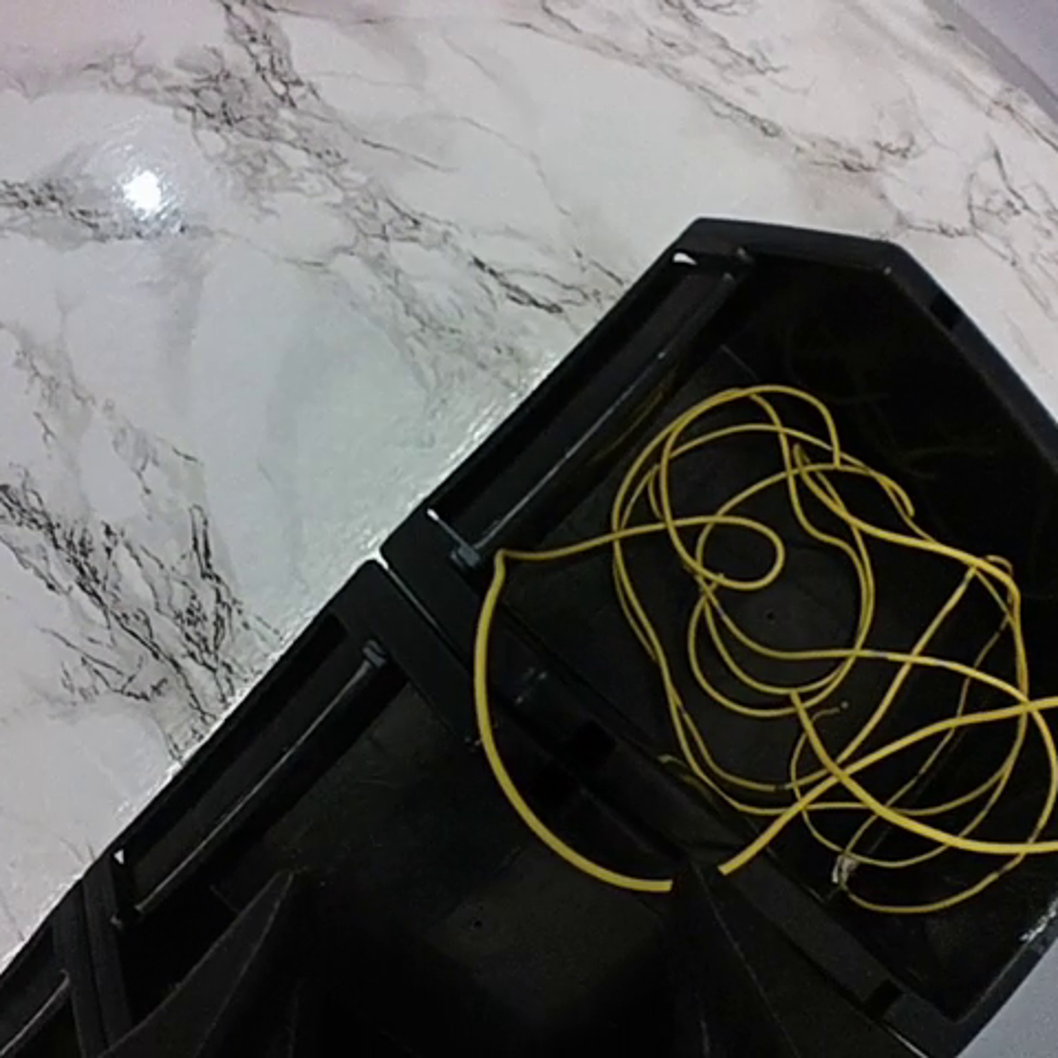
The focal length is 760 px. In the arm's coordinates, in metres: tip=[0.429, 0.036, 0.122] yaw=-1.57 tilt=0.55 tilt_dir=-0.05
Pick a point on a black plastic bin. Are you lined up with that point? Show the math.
Black plastic bin: at (840, 318)
Where the gripper would land: (485, 755)
Offset right in the image ≈ 0.081 m
Offset up in the image ≈ 0.102 m
Image right, in the arm's axes = (cos(yaw), sin(yaw)) = (cos(-1.57), sin(-1.57)) = (0.001, -1.000)
Image up, in the arm's axes = (-sin(yaw), cos(yaw)) = (1.000, 0.001)
Move = offset right × image right + offset up × image up = 0.081 × (0.001, -1.000) + 0.102 × (1.000, 0.001) = (0.102, -0.081) m
Target = tip + move = (0.429, 0.036) + (0.102, -0.081) = (0.531, -0.045) m
Distance to move = √(0.102² + (-0.081)²) = 0.130 m
Lined up (within 0.02 m)? 0.130 ≥ 0.02, so no
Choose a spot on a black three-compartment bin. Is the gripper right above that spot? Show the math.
Black three-compartment bin: at (336, 887)
Where the gripper would land: (485, 755)
Offset right in the image ≈ -0.043 m
Offset up in the image ≈ -0.041 m
Image right, in the arm's axes = (cos(yaw), sin(yaw)) = (cos(-1.57), sin(-1.57)) = (0.001, -1.000)
Image up, in the arm's axes = (-sin(yaw), cos(yaw)) = (1.000, 0.001)
Move = offset right × image right + offset up × image up = -0.043 × (0.001, -1.000) + (-0.041) × (1.000, 0.001) = (-0.041, 0.043) m
Target = tip + move = (0.429, 0.036) + (-0.041, 0.043) = (0.388, 0.079) m
Distance to move = √((-0.041)² + 0.043²) = 0.059 m
Lined up (within 0.02 m)? 0.059 ≥ 0.02, so no
